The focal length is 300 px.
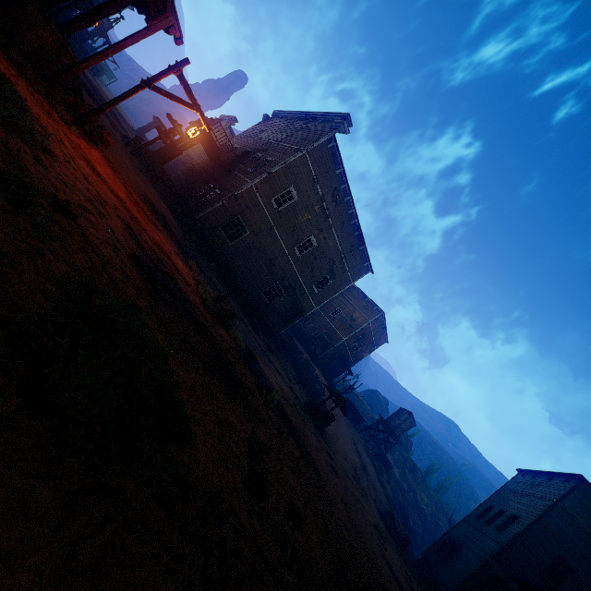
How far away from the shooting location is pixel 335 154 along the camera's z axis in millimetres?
19562

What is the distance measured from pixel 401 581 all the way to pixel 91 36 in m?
50.4

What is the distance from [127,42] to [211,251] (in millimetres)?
12342

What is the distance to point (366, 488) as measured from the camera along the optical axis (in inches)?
862

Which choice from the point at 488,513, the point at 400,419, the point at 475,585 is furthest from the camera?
the point at 400,419

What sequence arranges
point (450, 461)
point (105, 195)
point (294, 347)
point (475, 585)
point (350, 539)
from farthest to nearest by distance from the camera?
point (450, 461) → point (294, 347) → point (475, 585) → point (350, 539) → point (105, 195)

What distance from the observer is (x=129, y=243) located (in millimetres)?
5715

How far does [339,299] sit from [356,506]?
30297mm

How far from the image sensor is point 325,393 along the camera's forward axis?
2777cm

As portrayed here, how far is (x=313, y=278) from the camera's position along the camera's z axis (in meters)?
24.0

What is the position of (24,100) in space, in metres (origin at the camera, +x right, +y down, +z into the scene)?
(-4.42, -3.19, 4.82)

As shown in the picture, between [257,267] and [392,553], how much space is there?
56.2ft

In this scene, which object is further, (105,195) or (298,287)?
(298,287)

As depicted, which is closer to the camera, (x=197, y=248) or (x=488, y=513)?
(x=197, y=248)

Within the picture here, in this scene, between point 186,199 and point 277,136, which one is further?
point 277,136

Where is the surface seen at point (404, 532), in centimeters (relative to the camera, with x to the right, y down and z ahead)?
(734, 1589, 1983)

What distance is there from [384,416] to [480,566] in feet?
174

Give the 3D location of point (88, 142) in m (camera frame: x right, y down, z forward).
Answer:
(-5.40, -3.98, 7.70)

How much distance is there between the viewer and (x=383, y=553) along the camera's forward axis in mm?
10531

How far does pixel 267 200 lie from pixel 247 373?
1376cm

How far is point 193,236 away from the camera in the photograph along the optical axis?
16.8m

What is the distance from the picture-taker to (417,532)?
34562 mm

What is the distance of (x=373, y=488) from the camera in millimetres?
24672
